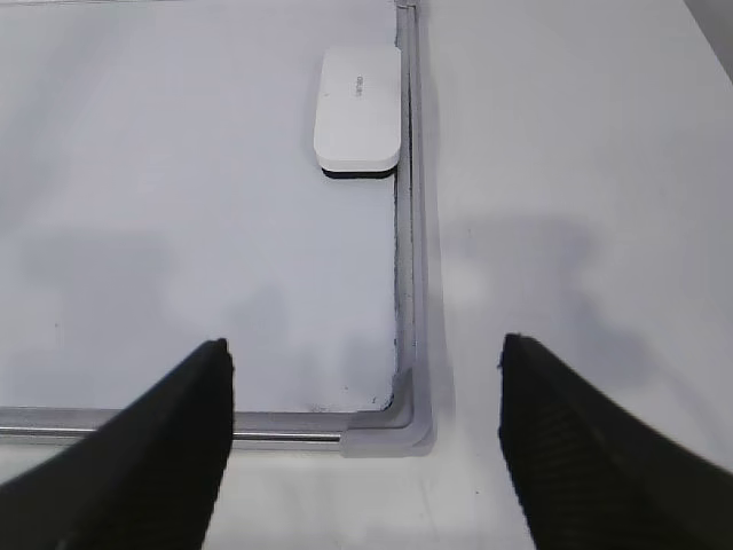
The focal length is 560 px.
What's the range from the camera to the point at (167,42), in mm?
523 mm
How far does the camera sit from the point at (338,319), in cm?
34.5 cm
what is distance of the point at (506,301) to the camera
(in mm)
354 mm
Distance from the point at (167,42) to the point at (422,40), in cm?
23.4 cm
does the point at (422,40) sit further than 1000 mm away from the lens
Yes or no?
no
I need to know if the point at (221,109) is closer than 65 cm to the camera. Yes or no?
yes
